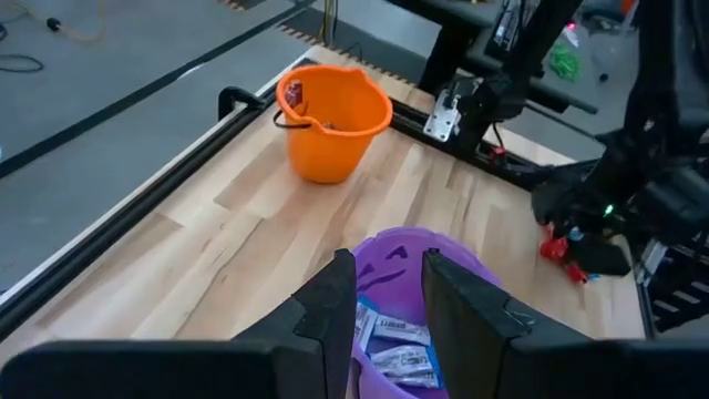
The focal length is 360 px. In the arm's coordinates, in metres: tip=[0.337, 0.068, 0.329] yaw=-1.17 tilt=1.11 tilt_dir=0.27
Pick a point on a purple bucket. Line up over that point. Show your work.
Purple bucket: pixel (390, 253)
Going straight down, the gripper lands: below the picture
Error right in the picture ≈ 0.088 m
Error up in the picture ≈ 0.176 m
Picture right, in the arm's axes = (cos(yaw), sin(yaw)) = (cos(-1.17), sin(-1.17)) = (0.390, -0.921)
Picture up, in the arm's axes = (-sin(yaw), cos(yaw)) = (0.921, 0.390)
Move = error right × picture right + error up × picture up = 0.088 × (0.390, -0.921) + 0.176 × (0.921, 0.390) = (0.196, -0.012) m
New position = tip + move = (0.337, 0.068) + (0.196, -0.012) = (0.533, 0.056) m
Length of the move = √(0.196² + (-0.012)²) = 0.196 m
Already lined up (within 0.02 m)? 0.196 ≥ 0.02, so no
